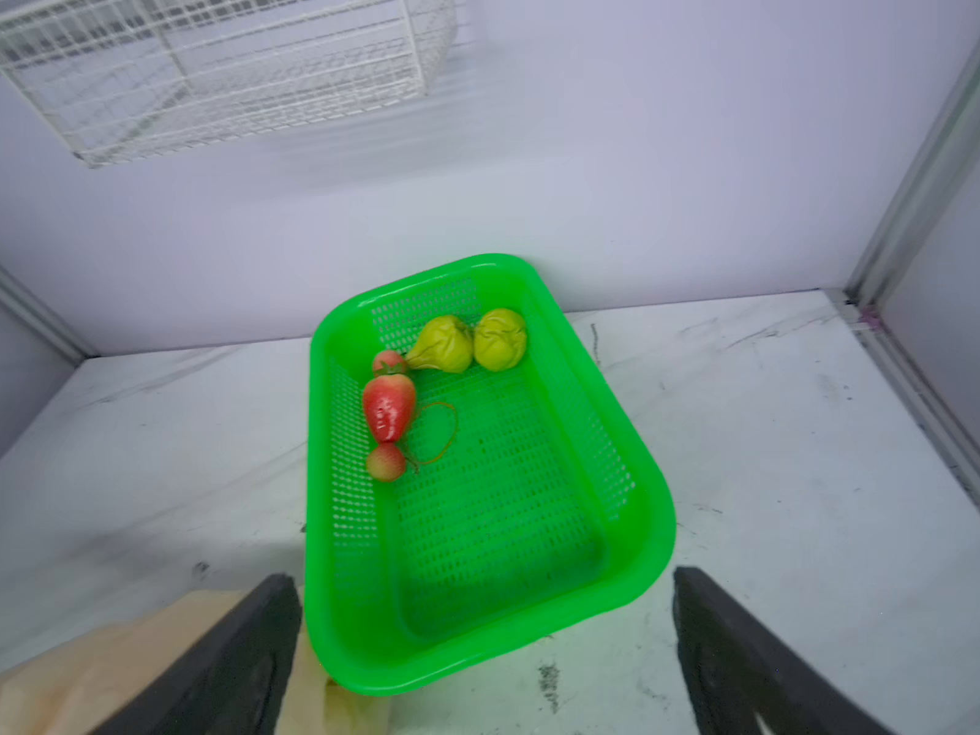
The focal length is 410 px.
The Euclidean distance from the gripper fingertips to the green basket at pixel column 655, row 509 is 23.3 centimeters.
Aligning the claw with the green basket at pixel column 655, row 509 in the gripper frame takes 12.5 centimeters to the right and 13.0 centimeters down.
